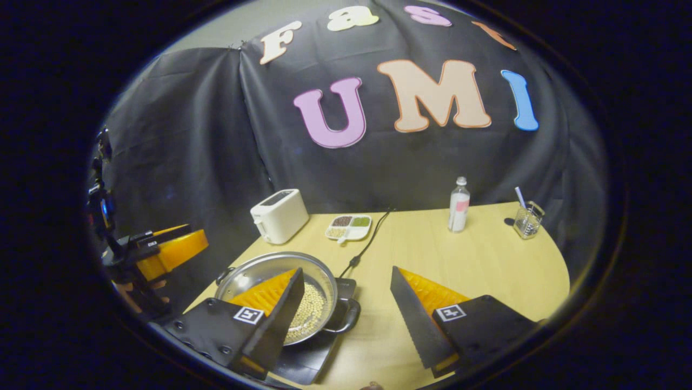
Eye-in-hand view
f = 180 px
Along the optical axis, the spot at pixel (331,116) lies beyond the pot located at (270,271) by 25.9 centimetres.
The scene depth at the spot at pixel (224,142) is 56.5 centimetres.
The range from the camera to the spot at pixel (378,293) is 33.9 centimetres.
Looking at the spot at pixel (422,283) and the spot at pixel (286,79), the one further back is the spot at pixel (286,79).
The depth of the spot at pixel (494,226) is 43.4 centimetres.
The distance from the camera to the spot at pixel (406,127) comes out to 52.5 centimetres.
